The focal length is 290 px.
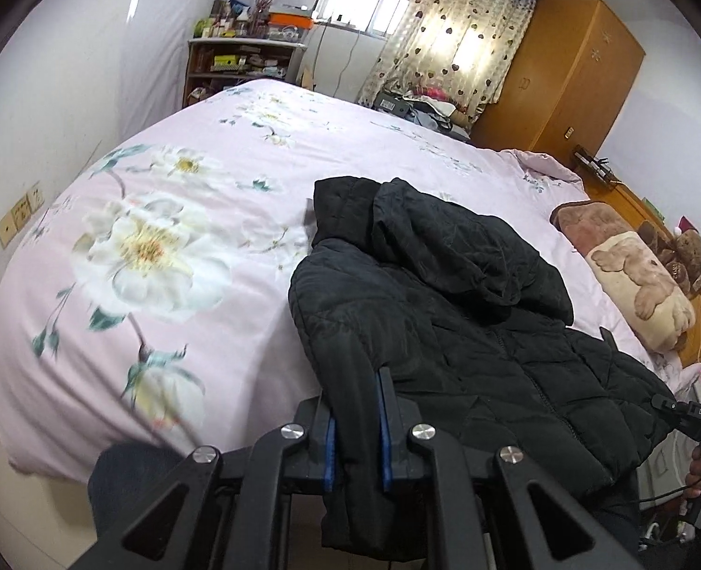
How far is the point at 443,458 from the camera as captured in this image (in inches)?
2.48

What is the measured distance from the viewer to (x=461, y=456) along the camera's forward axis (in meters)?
0.064

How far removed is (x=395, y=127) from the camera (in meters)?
1.035

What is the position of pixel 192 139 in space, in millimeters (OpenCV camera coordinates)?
(-306, -285, 445)

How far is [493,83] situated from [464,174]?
144.6cm

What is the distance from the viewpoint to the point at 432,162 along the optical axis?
2.809 feet

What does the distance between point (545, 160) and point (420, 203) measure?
4.358 ft

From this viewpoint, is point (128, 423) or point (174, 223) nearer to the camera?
point (128, 423)

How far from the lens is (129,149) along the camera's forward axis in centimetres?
35.5

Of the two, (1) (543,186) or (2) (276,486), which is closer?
(2) (276,486)

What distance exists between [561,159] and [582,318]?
1.403 m

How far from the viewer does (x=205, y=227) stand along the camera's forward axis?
0.328 meters

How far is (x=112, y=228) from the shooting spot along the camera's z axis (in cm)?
25.3

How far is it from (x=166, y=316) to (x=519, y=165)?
68.07 inches

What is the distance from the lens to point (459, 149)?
1.181 meters

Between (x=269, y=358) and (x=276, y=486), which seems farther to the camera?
(x=269, y=358)

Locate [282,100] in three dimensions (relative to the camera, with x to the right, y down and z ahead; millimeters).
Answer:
(-230, -631, 818)

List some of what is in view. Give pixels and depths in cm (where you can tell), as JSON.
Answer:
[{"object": "sheet", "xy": [181, 268], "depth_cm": 26.7}, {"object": "jacket", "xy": [453, 334]}, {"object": "pillow", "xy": [636, 277]}, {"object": "wardrobe", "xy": [566, 71]}]
